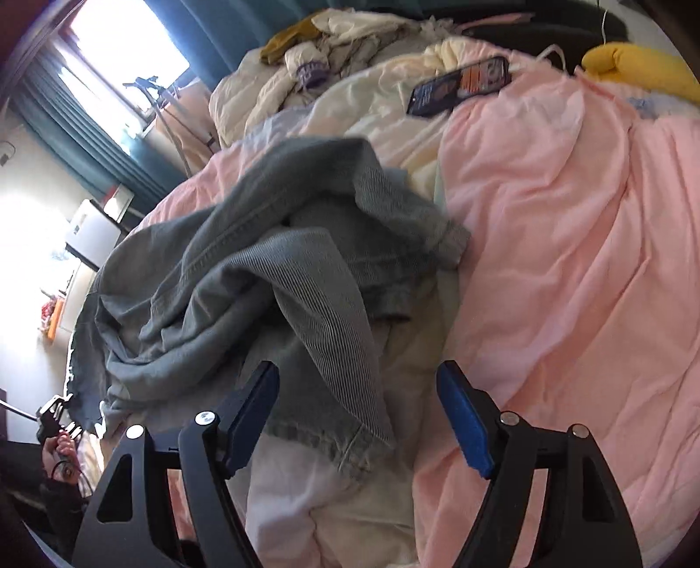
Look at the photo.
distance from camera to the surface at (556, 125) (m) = 0.13
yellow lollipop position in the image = not in view
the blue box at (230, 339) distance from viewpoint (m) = no blue box in this image
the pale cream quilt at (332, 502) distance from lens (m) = 0.14
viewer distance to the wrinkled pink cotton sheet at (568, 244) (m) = 0.11
